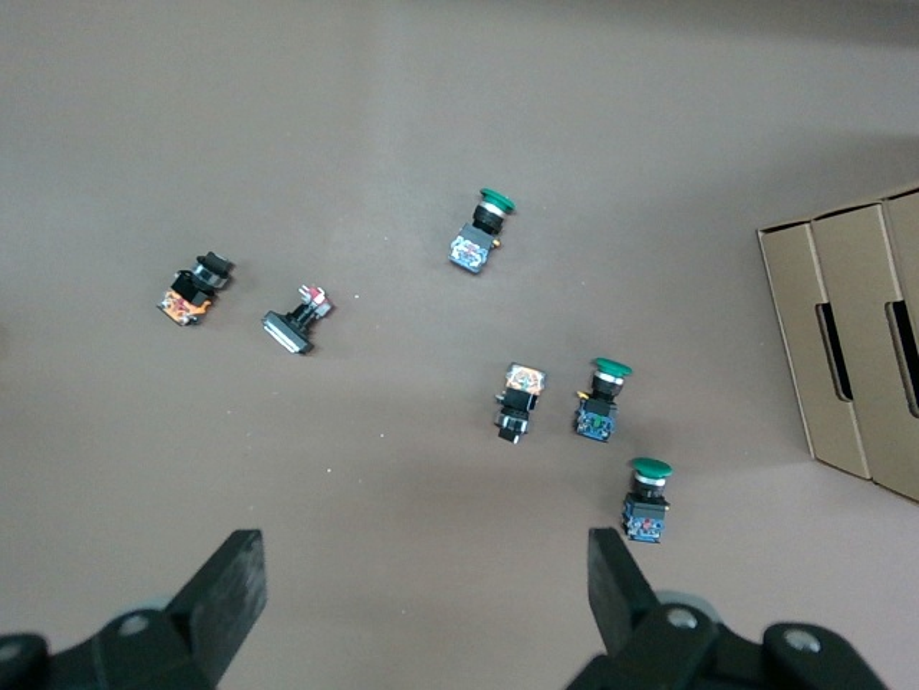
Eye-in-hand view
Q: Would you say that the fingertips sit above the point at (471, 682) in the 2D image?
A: Yep.
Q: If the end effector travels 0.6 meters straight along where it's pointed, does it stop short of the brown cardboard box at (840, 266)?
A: Nope
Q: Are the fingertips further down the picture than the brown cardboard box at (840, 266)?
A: Yep.
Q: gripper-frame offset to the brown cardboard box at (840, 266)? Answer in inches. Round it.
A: Go 12 inches right, 4 inches up and 11 inches forward.
